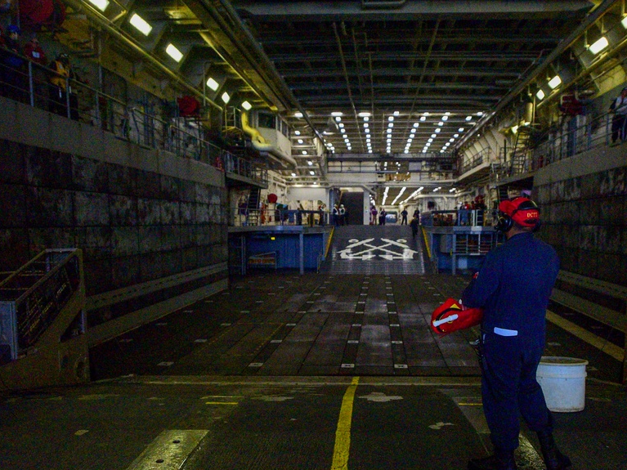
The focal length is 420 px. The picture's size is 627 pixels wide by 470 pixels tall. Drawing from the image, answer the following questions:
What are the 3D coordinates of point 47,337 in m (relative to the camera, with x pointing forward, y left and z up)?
(6.55, 3.88, -1.52)

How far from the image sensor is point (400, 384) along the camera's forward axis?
659cm

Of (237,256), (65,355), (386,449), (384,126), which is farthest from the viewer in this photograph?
(384,126)

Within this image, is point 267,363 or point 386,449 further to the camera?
point 267,363

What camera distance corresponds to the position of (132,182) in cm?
1217

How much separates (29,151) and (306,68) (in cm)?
1426

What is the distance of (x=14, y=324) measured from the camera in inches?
228

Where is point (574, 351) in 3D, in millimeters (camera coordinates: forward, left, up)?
(8550, -5612, -2516)

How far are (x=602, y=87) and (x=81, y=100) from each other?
1788 cm

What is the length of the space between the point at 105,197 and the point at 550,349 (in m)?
11.1

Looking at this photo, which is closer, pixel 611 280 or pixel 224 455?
pixel 224 455

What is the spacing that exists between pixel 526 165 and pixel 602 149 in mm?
10489

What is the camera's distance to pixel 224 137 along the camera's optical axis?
2171cm

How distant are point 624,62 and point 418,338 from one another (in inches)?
482

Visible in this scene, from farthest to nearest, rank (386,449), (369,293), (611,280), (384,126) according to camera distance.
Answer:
(384,126), (369,293), (611,280), (386,449)

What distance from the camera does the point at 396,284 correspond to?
18.8 m

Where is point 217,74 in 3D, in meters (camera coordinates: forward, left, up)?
(20.69, 4.58, 7.72)

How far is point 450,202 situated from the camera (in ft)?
163

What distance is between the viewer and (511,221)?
309 centimetres

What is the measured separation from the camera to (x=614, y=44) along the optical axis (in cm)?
1333

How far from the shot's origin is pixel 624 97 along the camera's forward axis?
1194 centimetres

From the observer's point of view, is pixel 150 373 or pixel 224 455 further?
pixel 150 373

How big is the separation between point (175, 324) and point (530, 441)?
412 inches
